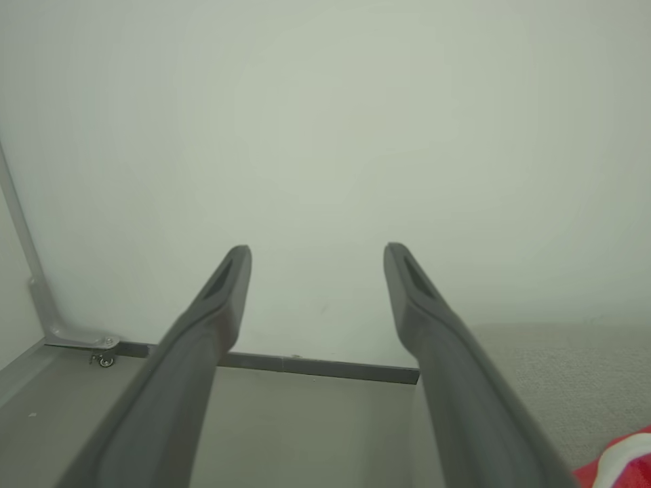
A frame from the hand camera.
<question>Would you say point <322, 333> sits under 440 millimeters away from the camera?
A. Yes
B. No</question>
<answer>B.</answer>
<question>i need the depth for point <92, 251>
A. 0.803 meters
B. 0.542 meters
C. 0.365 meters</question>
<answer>A.</answer>
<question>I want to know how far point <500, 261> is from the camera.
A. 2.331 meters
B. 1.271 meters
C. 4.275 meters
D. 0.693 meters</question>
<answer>D.</answer>
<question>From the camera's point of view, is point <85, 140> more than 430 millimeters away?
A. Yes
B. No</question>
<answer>A.</answer>
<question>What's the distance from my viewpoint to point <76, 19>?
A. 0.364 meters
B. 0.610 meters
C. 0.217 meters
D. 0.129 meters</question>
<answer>B.</answer>
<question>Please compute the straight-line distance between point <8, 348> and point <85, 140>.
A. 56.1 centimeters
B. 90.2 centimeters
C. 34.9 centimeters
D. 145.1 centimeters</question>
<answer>A.</answer>
